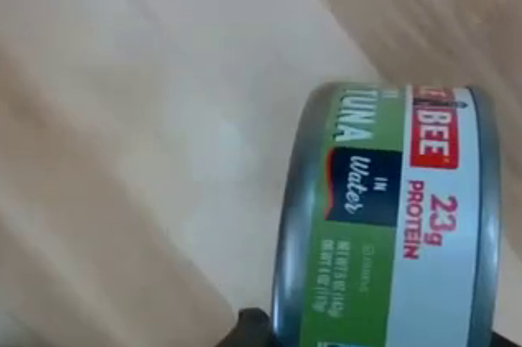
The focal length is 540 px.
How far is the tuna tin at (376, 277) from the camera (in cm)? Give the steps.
Real size ≈ 3.3 cm
Opposite edges: (275, 266), (494, 290)
Size in pixels = √((494 − 275)² + (290 − 266)²) = 220 px
Depth = focal length × real size ÷ size in pixels = 540 × 3.3 ÷ 220 = 8.1 cm
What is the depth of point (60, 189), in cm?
18.2
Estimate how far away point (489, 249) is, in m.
0.078
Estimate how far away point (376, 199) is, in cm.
8.0
